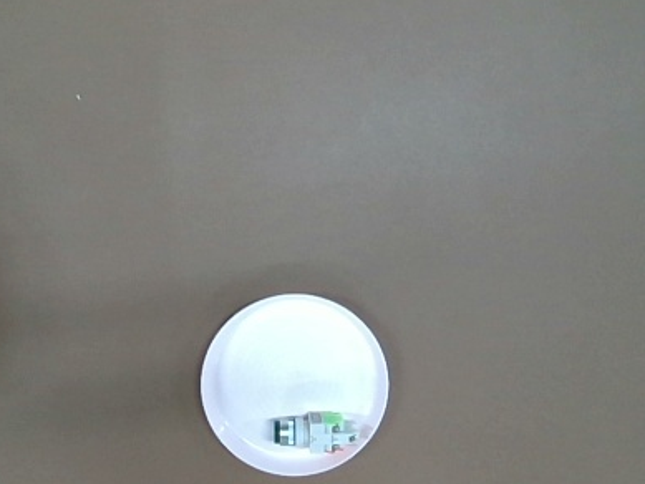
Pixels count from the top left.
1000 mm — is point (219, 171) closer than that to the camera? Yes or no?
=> yes
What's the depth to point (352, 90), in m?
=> 0.624 m
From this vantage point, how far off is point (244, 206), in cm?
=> 62.5 cm
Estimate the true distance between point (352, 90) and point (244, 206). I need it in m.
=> 0.151 m
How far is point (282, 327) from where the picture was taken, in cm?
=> 63.1 cm
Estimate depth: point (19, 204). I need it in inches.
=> 24.0 in
